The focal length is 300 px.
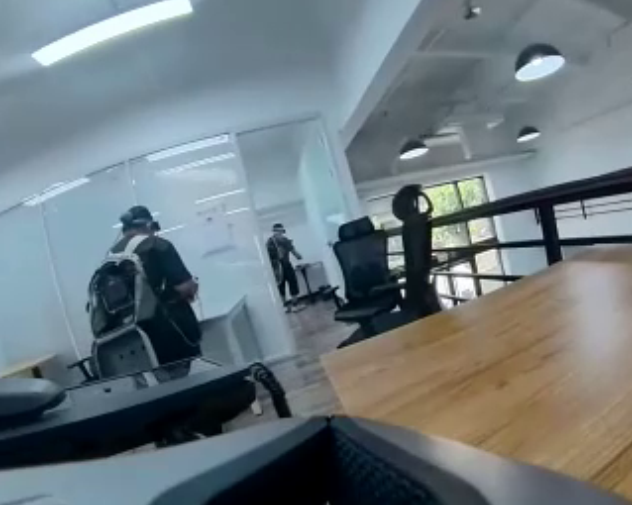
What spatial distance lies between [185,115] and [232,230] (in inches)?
51.23

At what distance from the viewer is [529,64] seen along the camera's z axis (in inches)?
86.40

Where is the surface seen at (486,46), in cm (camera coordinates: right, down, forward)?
(257.8, -325.2, 379.7)

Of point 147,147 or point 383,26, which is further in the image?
point 147,147

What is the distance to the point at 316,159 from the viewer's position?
344.9 cm

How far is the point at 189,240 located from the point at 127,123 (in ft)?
4.641

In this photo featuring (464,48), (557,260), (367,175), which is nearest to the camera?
(557,260)

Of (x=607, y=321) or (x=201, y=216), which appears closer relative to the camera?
(x=607, y=321)

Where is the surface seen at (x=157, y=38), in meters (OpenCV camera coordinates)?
(-1.580, -2.117, 2.495)

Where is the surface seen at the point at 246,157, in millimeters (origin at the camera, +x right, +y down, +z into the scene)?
(-791, -1083, 3349)

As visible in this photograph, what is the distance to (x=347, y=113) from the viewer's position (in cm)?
290.4

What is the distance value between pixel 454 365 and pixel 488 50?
545.9cm

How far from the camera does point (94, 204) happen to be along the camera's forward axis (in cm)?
278.0

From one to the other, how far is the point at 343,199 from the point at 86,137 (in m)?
2.844

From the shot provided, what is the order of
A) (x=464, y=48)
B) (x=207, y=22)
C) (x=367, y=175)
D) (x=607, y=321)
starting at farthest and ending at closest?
1. (x=367, y=175)
2. (x=464, y=48)
3. (x=207, y=22)
4. (x=607, y=321)

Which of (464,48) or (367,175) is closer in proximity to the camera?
(464,48)

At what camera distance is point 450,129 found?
218.91 inches

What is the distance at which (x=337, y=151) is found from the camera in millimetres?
3161

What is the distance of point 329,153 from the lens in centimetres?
314.8

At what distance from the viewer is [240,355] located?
201.6cm

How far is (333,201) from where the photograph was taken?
3.404 metres

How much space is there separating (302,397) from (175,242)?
75.53 inches

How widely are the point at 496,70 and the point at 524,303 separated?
19.043 ft
